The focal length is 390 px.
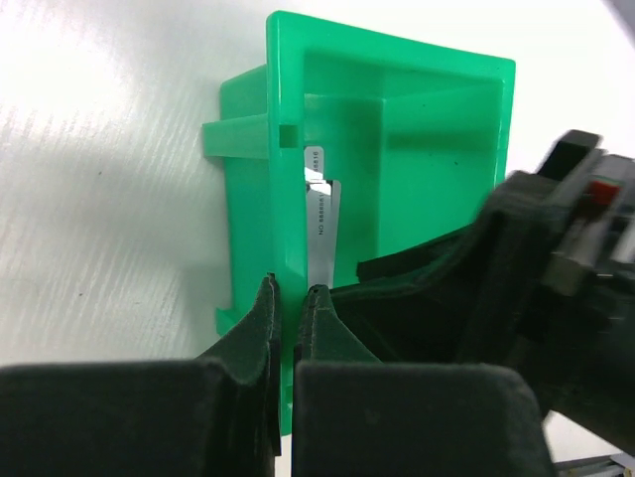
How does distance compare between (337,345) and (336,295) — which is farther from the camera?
(336,295)

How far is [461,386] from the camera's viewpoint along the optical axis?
0.033 m

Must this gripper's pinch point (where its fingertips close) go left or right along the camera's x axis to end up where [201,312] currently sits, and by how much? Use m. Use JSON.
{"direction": "left", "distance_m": 0.054}

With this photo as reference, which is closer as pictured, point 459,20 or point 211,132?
point 211,132

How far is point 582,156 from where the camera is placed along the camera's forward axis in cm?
12.7

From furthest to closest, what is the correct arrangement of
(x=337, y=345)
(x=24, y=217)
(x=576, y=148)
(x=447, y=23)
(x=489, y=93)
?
(x=447, y=23) → (x=489, y=93) → (x=24, y=217) → (x=576, y=148) → (x=337, y=345)

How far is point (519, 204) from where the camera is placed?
93mm

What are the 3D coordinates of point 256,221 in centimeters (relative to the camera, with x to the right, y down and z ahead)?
(-2.6, -0.9, 16.2)

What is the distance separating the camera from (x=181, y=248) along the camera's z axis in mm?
186

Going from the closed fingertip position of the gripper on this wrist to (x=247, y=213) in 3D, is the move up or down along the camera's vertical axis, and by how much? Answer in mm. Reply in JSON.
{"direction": "up", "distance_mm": 32}

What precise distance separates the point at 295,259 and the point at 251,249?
46 mm

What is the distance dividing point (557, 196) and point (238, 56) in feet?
0.499

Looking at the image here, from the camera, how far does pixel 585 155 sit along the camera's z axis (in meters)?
0.127

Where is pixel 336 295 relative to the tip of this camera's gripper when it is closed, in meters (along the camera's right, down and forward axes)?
(0.014, 0.004, 0.019)

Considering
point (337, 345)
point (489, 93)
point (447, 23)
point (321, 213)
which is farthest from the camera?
point (447, 23)

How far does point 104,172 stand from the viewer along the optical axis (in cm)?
16.2

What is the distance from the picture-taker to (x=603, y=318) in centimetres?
9.1

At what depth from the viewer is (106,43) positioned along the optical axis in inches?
6.06

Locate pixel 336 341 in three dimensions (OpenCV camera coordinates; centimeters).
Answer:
(0.4, 2.2, 8.9)

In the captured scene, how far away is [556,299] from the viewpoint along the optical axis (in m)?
0.097

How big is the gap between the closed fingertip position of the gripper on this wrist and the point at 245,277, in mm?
45

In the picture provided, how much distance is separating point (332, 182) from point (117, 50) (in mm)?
120

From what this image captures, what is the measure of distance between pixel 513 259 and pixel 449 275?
0.079ft

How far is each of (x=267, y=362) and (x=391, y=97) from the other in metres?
0.189

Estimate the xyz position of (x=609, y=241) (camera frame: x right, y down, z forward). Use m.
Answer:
(0.069, 0.000, 0.091)

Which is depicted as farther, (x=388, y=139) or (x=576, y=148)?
(x=388, y=139)

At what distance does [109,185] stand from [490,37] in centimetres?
26.6
